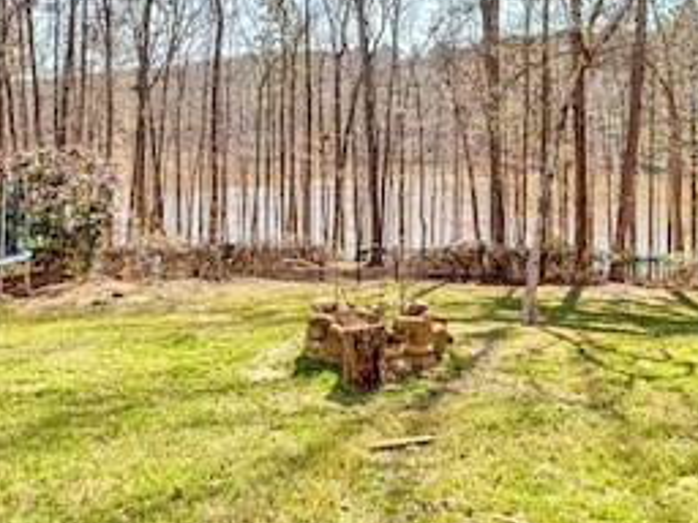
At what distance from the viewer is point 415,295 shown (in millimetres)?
9779

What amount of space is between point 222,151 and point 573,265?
903 centimetres

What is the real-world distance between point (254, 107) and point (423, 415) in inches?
634

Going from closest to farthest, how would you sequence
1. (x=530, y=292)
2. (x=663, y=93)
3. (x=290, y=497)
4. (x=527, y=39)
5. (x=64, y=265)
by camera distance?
(x=290, y=497), (x=530, y=292), (x=64, y=265), (x=527, y=39), (x=663, y=93)

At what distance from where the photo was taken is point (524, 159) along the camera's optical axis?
1591 centimetres

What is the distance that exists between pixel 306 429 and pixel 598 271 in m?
7.99

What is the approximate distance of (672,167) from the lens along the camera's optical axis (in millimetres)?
16806

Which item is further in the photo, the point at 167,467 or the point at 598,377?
the point at 598,377

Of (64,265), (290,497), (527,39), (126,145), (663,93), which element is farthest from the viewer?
(126,145)

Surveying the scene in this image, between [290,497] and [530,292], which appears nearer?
[290,497]

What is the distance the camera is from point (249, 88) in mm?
19469

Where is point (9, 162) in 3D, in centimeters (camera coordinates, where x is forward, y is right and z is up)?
(905, -491, 145)

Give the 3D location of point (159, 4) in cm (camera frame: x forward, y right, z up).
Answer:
(1493, -457, 620)

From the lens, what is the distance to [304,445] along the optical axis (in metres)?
4.02

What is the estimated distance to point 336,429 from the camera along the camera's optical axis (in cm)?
430

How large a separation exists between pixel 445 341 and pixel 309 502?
104 inches

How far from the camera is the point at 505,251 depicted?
36.3 feet

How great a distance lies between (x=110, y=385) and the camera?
491 centimetres

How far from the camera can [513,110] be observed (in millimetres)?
15464

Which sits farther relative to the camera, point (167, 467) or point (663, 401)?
point (663, 401)

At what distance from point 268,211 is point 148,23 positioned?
264 inches

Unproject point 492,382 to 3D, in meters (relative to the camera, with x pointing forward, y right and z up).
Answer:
(5.36, 0.98, -0.81)

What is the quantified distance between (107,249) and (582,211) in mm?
7357
